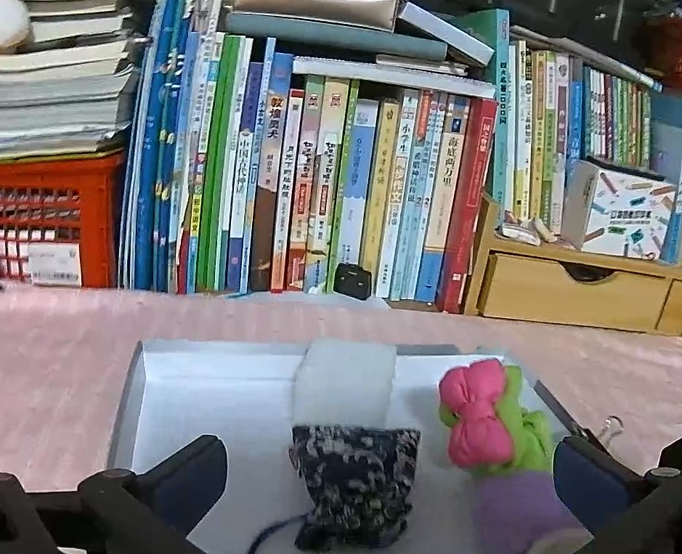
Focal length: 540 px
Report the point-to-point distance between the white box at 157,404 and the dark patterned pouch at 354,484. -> About 16.0 cm
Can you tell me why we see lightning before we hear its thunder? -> Light travels much faster than sound, so the flash reaches us first.
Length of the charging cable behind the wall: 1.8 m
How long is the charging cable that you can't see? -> 1.8 m
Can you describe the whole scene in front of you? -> I see a shallow white box on a pink surface, holding several soft-looking items in different colours. Behind it is a row of upright books, with a red plastic crate on the left and a small wooden drawer unit on the right. Dark gripper fingers show at the bottom corners of my view.
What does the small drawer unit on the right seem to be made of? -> Light-coloured wood
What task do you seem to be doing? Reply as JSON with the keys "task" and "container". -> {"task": "probably picking up or placing small soft items", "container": "shallow open box"}
